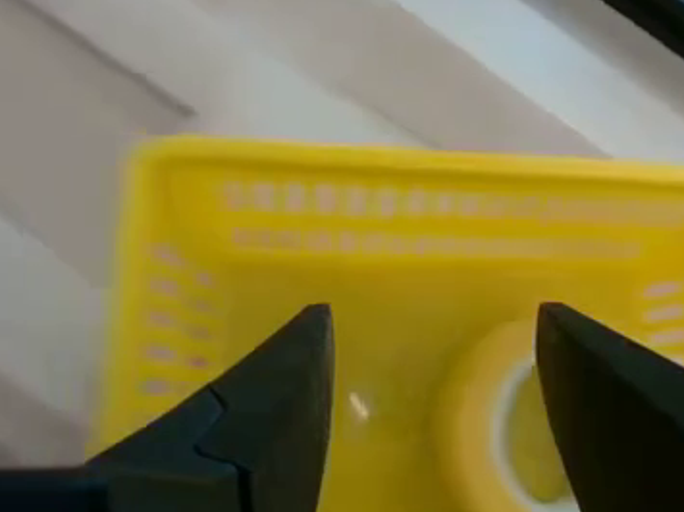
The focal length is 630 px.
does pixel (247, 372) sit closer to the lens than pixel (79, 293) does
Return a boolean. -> true
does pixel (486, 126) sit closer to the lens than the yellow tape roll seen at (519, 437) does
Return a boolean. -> false
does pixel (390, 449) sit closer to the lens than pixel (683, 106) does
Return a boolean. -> true
